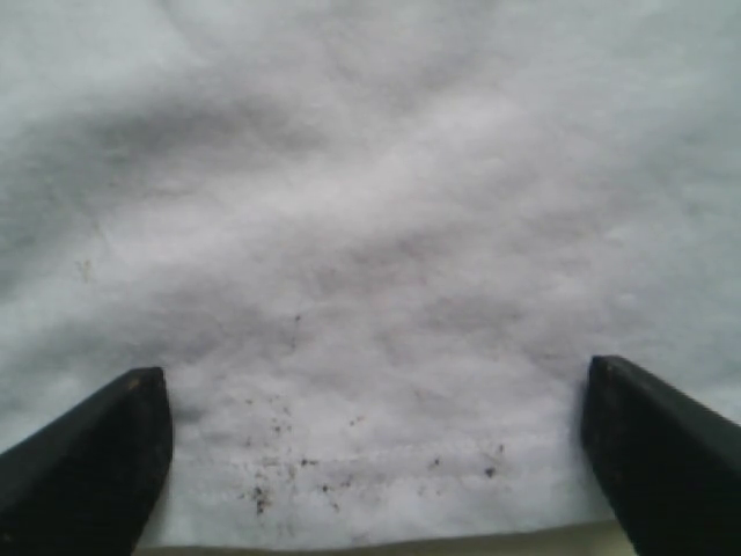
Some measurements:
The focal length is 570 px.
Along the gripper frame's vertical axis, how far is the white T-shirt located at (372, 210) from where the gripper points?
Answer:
The up/down offset of the white T-shirt located at (372, 210) from the tool axis, in the gripper's own frame, is 0.04 m up.
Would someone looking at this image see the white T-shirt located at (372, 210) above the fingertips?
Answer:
Yes.
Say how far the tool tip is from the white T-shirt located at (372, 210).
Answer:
Distance from the claw tips to the white T-shirt located at (372, 210) is estimated at 0.04 m.
